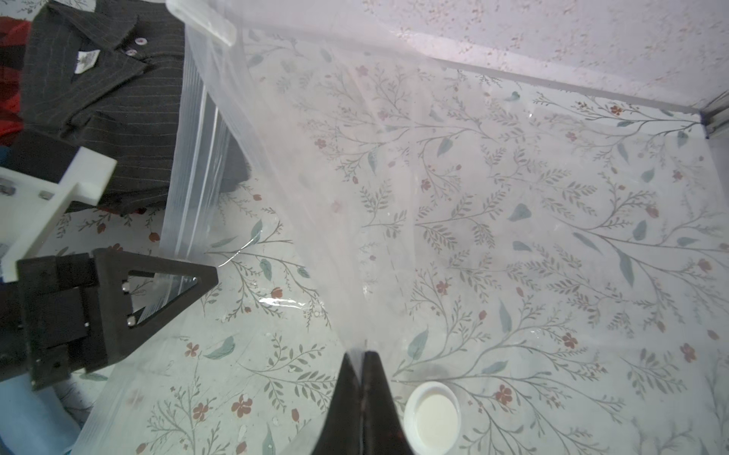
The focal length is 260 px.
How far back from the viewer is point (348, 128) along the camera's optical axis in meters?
0.331

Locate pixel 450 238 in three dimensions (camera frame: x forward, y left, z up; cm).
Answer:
(29.4, -10.3, -1.6)

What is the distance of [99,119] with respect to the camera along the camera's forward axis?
0.249 m

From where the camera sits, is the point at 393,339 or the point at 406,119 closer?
the point at 393,339

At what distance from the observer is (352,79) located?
0.358 meters

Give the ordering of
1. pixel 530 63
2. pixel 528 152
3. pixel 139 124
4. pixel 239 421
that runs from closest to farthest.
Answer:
1. pixel 239 421
2. pixel 139 124
3. pixel 528 152
4. pixel 530 63

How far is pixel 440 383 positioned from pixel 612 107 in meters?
0.441

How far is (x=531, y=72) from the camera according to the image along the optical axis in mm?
396

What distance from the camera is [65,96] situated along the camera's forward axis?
0.854 feet

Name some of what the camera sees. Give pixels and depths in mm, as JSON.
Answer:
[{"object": "vacuum bag", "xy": [316, 158], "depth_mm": 313}]

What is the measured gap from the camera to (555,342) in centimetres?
26.5

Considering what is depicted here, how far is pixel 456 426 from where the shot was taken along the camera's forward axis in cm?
20.9

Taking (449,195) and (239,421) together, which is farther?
(449,195)

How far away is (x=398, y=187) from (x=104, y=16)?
16.13 inches

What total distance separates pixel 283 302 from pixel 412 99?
0.968 ft

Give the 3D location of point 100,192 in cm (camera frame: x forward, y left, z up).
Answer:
(18.1, 18.6, 2.1)

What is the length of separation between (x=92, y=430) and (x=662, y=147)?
2.347ft

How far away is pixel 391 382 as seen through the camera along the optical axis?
24.5 cm
